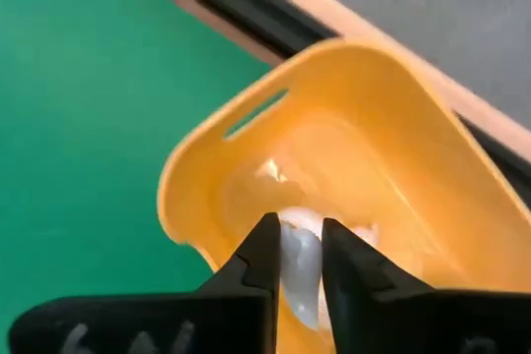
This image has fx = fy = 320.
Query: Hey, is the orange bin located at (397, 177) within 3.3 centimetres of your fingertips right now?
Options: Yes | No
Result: No
